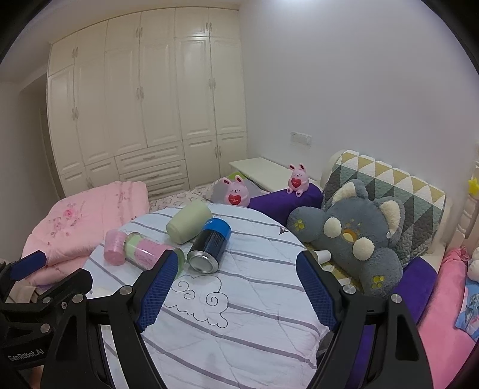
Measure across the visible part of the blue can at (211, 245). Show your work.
Physical span ≈ 6.0 cm
Opposite edges: (195, 240), (224, 250)
Span in the image = √((224 - 195)² + (250 - 240)²) = 31 px
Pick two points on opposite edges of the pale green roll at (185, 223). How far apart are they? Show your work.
Physical span ≈ 11.8 cm
Opposite edges: (169, 236), (208, 208)
Span in the image = √((208 - 169)² + (236 - 208)²) = 48 px
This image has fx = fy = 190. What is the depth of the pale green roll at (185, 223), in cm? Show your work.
Distance = focal length · physical span / span in the image = 190 · 11.8 / 48 = 46.7 cm
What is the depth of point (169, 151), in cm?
189.0
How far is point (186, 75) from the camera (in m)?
1.580
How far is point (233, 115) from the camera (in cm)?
200.6
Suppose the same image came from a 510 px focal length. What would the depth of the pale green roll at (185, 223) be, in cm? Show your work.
Distance = focal length · physical span / span in the image = 510 · 11.8 / 48 = 125.4 cm
